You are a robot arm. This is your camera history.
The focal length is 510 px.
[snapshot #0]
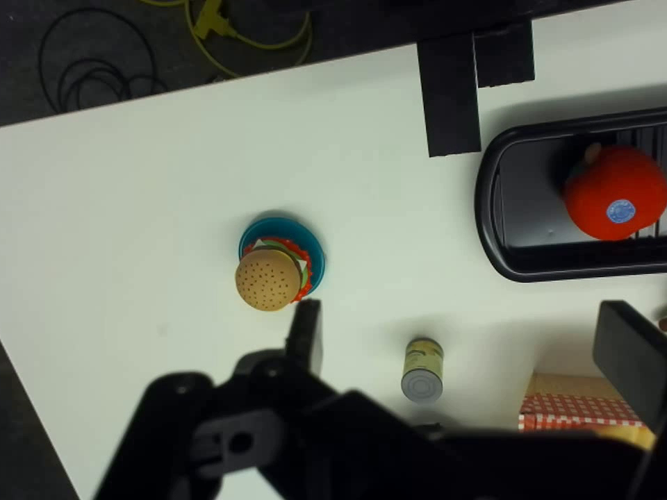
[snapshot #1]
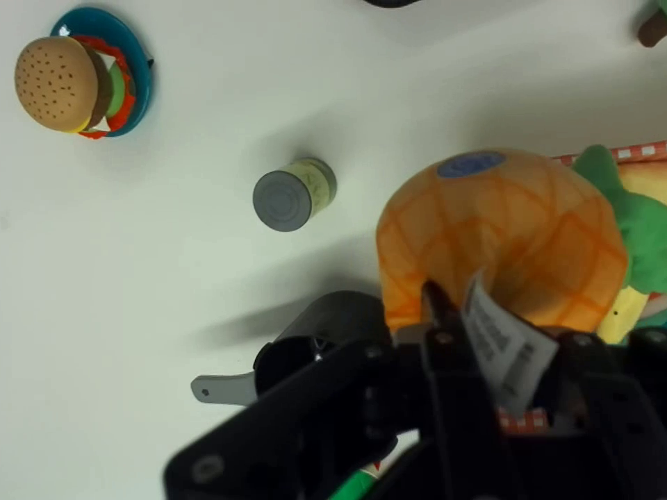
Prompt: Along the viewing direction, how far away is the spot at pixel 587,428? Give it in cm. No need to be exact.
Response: Its depth is about 9 centimeters.

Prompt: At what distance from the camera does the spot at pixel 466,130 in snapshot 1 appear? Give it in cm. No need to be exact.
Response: Maybe 36 centimeters.

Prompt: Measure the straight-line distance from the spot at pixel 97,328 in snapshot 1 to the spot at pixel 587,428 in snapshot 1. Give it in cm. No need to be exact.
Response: It comes to 53 centimeters.

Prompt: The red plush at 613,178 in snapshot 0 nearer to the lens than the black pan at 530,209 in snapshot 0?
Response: Yes.

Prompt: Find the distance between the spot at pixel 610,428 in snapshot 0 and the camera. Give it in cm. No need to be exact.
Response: 47 centimeters, roughly.

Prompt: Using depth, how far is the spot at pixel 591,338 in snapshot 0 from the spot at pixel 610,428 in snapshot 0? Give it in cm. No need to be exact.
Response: approx 10 centimeters

